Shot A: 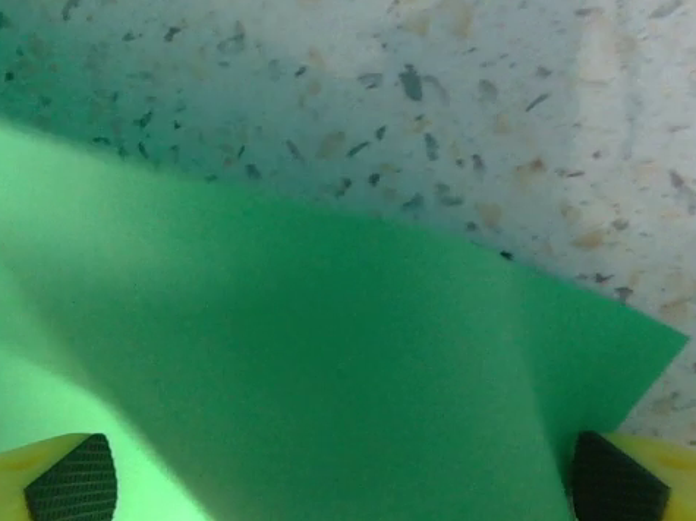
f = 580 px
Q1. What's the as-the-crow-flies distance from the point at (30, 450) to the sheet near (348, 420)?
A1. approx. 4.8 cm

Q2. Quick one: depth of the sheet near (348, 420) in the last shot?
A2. approx. 9.6 cm

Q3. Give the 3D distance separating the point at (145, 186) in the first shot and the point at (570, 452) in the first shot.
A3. approx. 8.0 cm

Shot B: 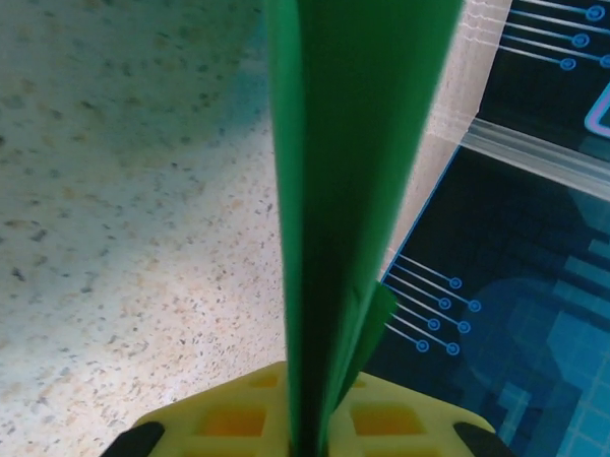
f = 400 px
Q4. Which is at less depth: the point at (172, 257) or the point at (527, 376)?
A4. the point at (172, 257)

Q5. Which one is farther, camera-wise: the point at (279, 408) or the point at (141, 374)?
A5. the point at (141, 374)

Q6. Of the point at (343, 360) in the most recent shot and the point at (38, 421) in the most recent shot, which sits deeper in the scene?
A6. the point at (38, 421) in the most recent shot

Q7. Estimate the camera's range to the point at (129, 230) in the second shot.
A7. approx. 11.3 cm

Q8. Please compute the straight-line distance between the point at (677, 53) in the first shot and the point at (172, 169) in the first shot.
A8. approx. 7.4 cm

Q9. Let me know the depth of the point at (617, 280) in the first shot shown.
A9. approx. 8.4 cm

